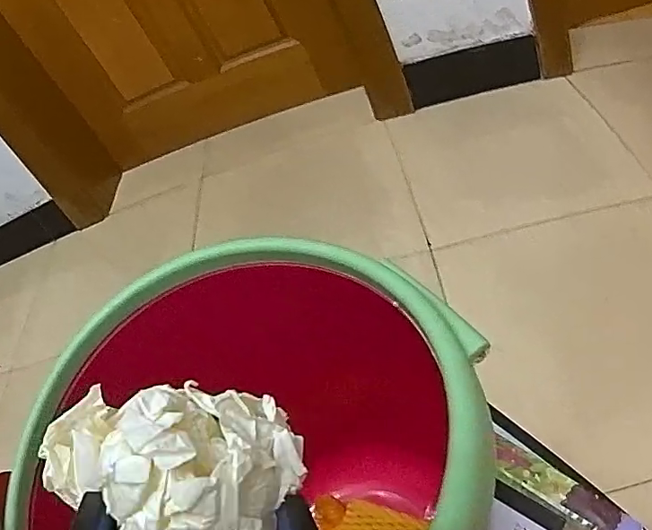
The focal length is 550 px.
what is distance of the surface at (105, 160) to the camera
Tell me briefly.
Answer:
From the viewpoint of this photo, the surface at (105, 160) is 155 cm away.
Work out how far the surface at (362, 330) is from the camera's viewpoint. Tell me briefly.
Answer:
Seen from the camera, the surface at (362, 330) lies at a depth of 29 cm.
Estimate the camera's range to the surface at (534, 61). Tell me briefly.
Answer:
The distance from the camera to the surface at (534, 61) is 124 cm.
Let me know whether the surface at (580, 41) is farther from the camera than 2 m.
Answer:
no
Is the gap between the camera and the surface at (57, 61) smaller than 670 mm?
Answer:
no
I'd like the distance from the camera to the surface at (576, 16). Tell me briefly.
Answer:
From where the picture was taken, the surface at (576, 16) is about 140 cm away.
